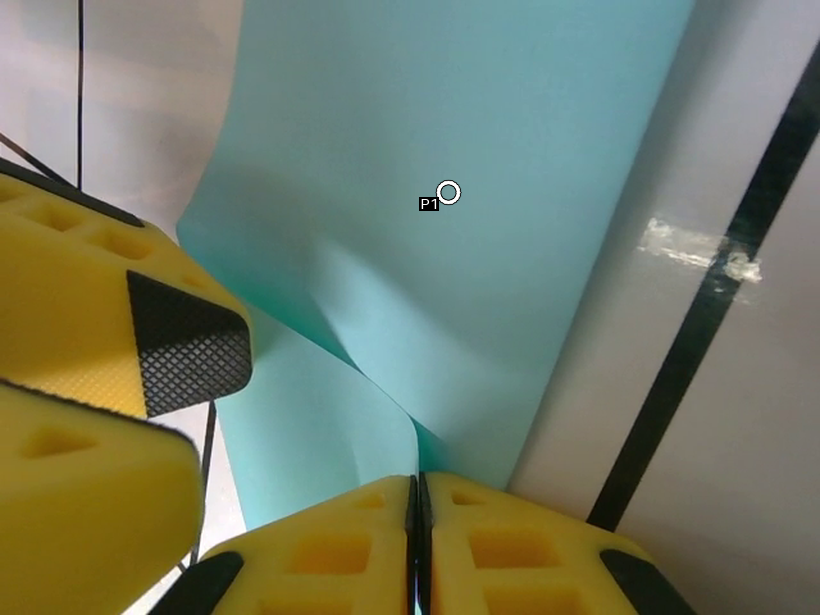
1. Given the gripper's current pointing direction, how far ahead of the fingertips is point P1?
About 15 millimeters, forward only.
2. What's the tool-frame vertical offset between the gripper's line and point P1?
Move 53 millimeters up.
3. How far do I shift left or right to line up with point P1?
4 millimeters right, roughly.
